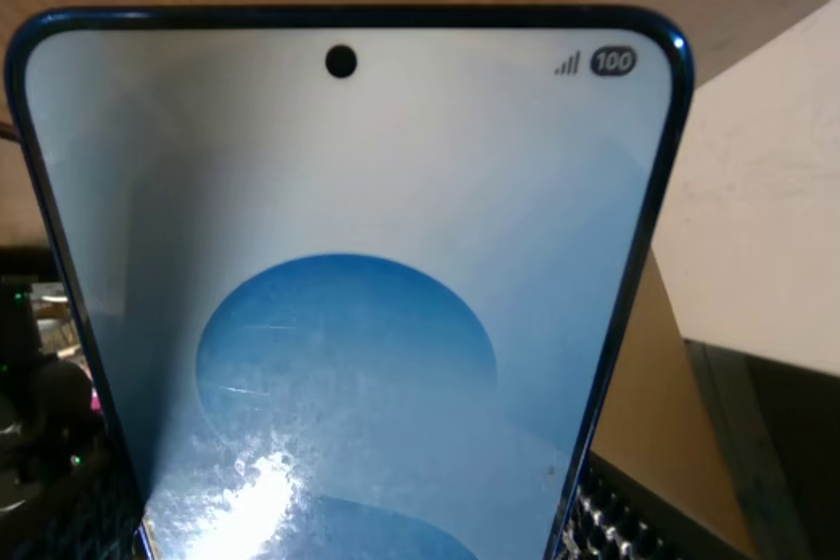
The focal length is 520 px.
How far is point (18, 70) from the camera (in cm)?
6.2
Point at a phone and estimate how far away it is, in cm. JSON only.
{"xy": [353, 184], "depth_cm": 6.6}
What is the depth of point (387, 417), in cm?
8.1
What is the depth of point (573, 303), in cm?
7.1
